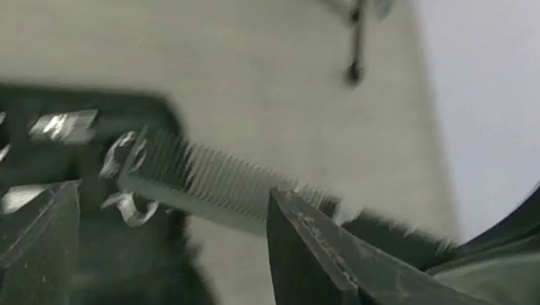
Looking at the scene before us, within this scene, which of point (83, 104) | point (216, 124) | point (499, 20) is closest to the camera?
point (83, 104)

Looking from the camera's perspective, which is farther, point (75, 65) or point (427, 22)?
point (427, 22)

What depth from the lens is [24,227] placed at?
0.10 meters

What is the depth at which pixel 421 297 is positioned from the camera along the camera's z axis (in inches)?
3.20

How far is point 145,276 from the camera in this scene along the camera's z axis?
374 millimetres

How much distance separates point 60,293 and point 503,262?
257 millimetres

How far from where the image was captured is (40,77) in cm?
34.5

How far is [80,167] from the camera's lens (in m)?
0.34

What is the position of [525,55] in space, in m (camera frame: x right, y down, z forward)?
(0.327, -0.127, 0.824)

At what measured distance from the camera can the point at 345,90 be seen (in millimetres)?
657

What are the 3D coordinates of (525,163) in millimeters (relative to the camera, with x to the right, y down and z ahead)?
(323, 13, 822)

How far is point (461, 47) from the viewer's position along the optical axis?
870mm

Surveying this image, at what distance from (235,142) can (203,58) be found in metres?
0.07

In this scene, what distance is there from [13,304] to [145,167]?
307mm

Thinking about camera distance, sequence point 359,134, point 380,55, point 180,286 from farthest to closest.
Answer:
point 380,55
point 359,134
point 180,286

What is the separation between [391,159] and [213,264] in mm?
338

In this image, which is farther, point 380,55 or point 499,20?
point 499,20

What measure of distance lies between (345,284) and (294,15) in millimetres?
538

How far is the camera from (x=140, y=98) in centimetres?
39.9

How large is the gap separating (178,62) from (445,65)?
537 millimetres

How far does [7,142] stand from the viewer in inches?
12.04

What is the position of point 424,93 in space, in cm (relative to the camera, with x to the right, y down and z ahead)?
(20.3, -8.1, 83.5)

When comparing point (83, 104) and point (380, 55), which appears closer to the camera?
point (83, 104)
